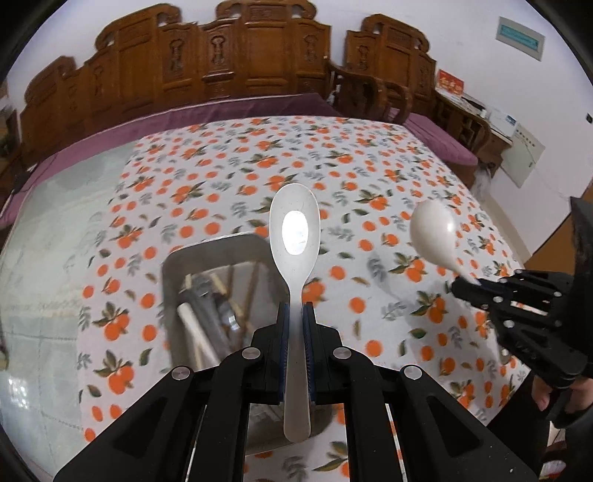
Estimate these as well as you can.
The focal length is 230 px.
Camera-wise, the grey metal utensil tray located at column 174, row 266 or the purple bench cushion located at column 222, row 107, which is closer?
the grey metal utensil tray
Camera-wise, the surface at column 438, row 103 or the white soup spoon located at column 295, row 229, which is closer?
the white soup spoon located at column 295, row 229
Camera-wise, the surface at column 159, row 140 or the surface at column 463, row 271, which is closer?
the surface at column 463, row 271
Camera-wise, the surface at column 136, row 274 or the surface at column 123, row 322, which is closer?
the surface at column 123, row 322
